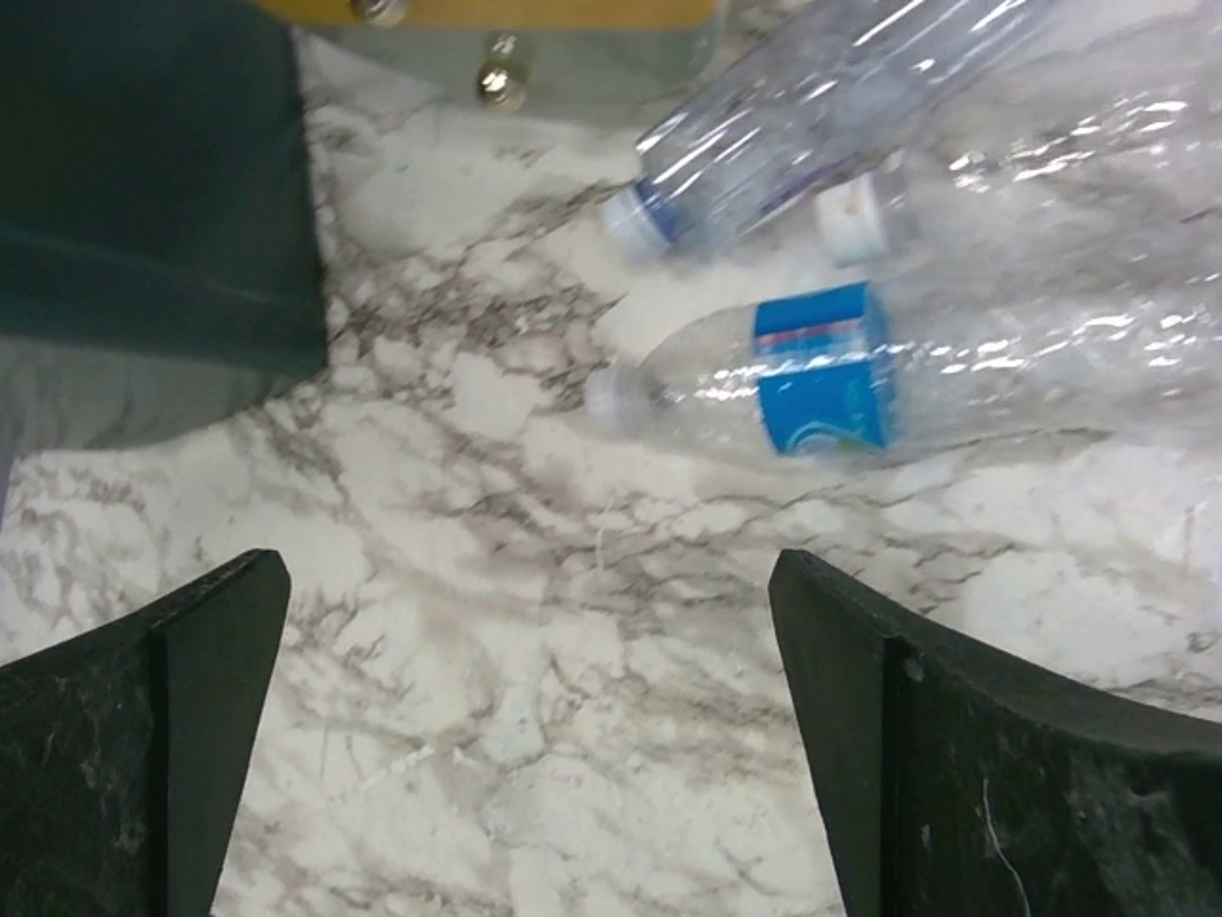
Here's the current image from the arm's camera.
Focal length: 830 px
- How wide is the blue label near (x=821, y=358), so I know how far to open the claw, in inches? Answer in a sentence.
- The estimated width of the blue label near (x=821, y=358) is 1.7in.
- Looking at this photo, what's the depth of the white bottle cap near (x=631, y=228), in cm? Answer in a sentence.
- The camera sees the white bottle cap near (x=631, y=228) at a depth of 34.3cm.
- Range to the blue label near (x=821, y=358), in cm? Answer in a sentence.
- The distance from the camera to the blue label near (x=821, y=358) is 27.9cm.
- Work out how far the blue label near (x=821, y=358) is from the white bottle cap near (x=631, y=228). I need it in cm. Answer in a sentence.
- Taking depth into account, the blue label near (x=821, y=358) and the white bottle cap near (x=631, y=228) are 10.7cm apart.
